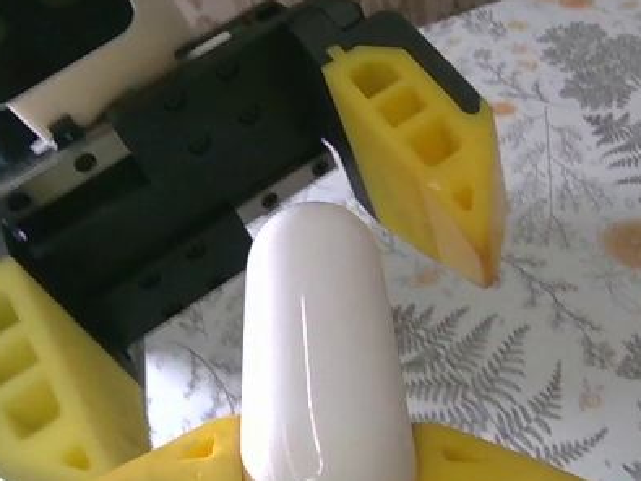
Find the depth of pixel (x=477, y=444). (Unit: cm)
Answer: 8.3cm
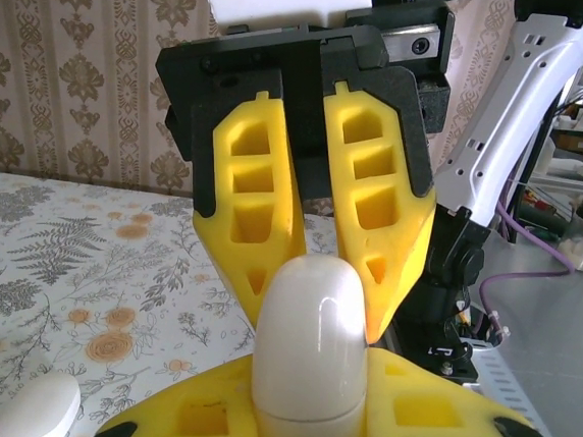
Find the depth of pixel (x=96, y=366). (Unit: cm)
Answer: 34.8cm
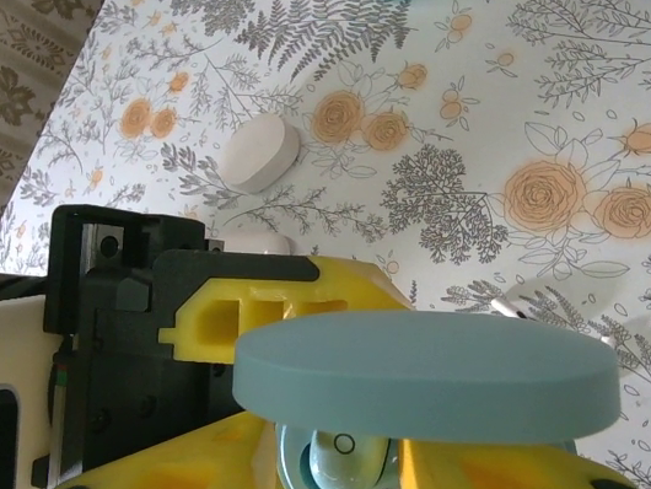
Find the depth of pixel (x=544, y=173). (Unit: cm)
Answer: 25.7cm
